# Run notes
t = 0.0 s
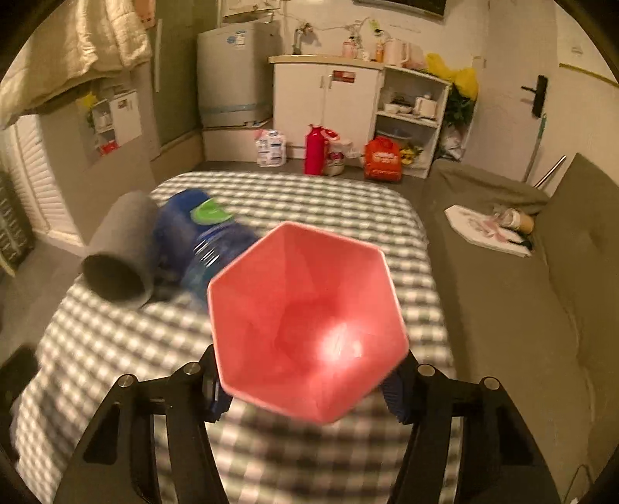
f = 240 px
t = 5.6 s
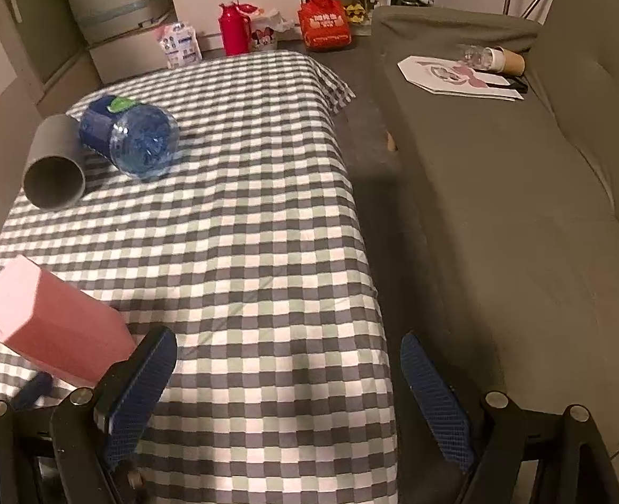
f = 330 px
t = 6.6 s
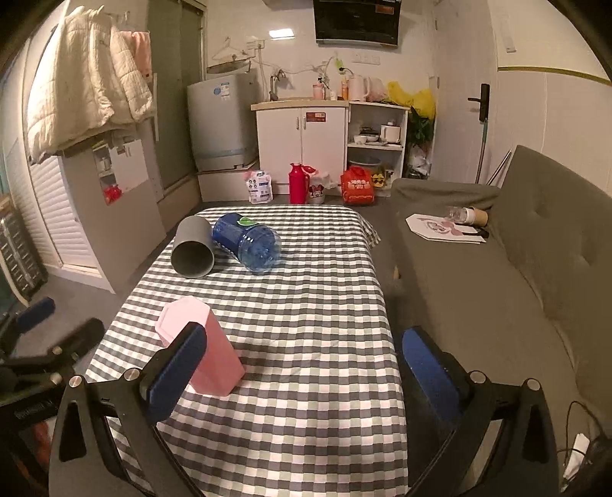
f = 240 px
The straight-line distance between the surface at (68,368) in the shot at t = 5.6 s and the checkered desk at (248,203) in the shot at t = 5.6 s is 181 millimetres.
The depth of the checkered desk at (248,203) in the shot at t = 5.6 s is 258 millimetres.
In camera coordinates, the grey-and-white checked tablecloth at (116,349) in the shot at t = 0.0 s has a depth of 139 millimetres.
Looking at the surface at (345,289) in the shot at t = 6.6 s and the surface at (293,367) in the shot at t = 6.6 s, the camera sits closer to the surface at (293,367) in the shot at t = 6.6 s.
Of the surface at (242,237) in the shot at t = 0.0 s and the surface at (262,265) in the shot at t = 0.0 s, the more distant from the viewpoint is the surface at (242,237) in the shot at t = 0.0 s.
